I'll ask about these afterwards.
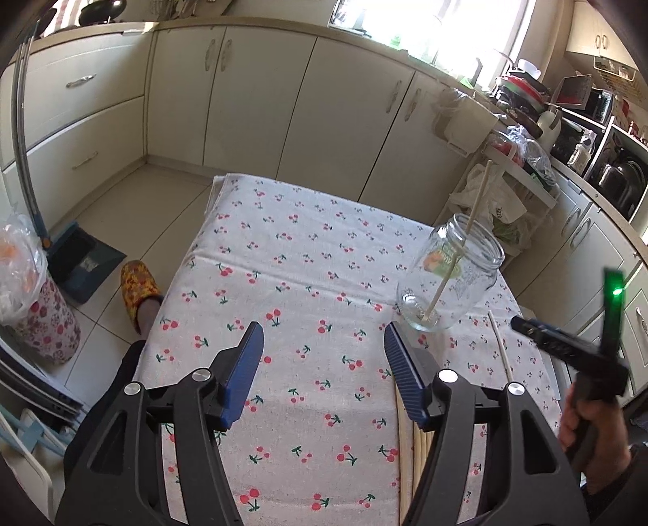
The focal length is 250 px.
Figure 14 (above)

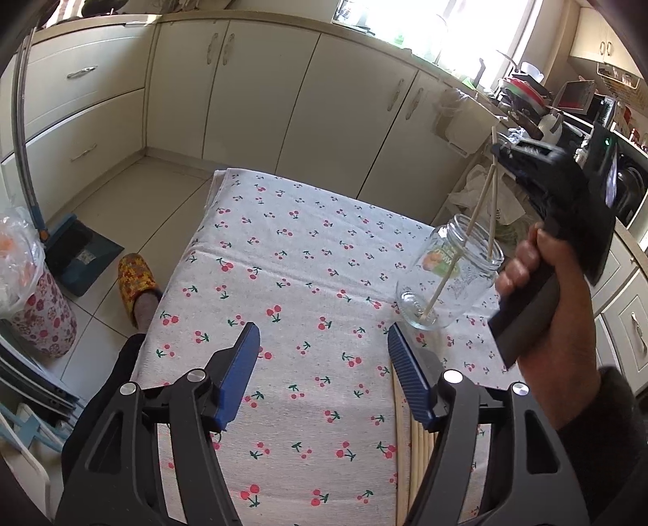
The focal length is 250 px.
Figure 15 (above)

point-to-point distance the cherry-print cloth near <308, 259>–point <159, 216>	32 in.
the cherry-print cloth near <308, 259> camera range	11 in.
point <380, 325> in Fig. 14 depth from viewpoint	10 in.
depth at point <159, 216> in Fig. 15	31 in.
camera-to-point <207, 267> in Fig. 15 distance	9 in.
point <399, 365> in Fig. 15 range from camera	4 in.
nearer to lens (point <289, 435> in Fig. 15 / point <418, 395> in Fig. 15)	Point <418, 395> in Fig. 15.
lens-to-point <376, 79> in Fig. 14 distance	28 in.
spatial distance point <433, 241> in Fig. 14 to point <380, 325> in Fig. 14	4 in.
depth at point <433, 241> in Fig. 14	9 in.
